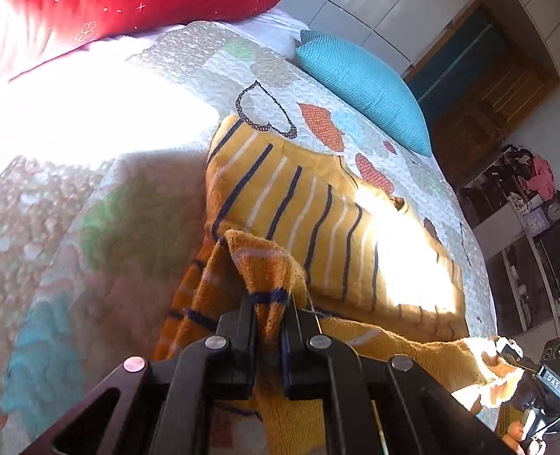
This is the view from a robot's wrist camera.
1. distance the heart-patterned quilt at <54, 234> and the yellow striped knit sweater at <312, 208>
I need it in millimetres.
234 mm
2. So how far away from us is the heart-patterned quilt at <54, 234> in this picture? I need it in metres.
0.136 m
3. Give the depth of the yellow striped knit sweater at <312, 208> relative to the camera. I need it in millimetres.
268 mm
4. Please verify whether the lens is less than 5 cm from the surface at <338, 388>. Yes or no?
no
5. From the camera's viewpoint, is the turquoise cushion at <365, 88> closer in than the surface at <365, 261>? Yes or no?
no
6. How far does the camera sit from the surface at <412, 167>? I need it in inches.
22.4 in
